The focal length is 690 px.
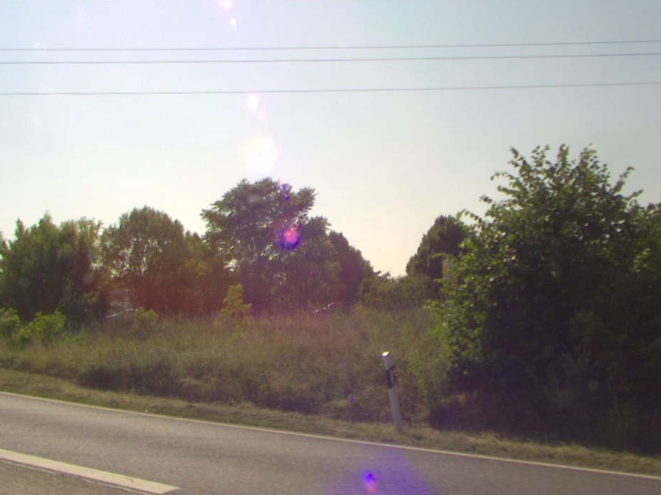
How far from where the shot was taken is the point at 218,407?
37.8ft

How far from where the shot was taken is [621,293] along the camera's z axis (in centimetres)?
993

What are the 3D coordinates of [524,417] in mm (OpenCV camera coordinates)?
(2830, 2394, 10027)

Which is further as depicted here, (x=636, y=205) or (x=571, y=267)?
(x=636, y=205)

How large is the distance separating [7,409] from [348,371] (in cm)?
567

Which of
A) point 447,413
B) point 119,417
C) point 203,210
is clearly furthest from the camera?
point 203,210

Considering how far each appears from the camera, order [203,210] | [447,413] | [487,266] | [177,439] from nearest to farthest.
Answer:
[177,439], [447,413], [487,266], [203,210]

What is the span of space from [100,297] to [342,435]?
39.4m

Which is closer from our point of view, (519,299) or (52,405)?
(519,299)

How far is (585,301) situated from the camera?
10091 mm

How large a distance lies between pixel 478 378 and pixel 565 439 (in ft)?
6.67

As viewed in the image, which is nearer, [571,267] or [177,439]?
[177,439]

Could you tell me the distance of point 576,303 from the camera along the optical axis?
1010 centimetres

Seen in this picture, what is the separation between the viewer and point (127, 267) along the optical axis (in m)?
47.4

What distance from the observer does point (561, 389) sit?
30.2 ft

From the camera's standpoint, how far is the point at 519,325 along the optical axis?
10753 mm

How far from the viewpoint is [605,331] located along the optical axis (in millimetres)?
9349

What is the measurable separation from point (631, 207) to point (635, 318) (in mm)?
2099

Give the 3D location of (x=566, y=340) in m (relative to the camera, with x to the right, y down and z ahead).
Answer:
(3.62, 1.37, 10.63)

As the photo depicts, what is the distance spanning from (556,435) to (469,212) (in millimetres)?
4067

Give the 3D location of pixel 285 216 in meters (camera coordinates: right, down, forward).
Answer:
(-2.95, -1.92, 45.91)

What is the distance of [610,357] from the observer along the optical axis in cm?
934

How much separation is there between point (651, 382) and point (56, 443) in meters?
7.78
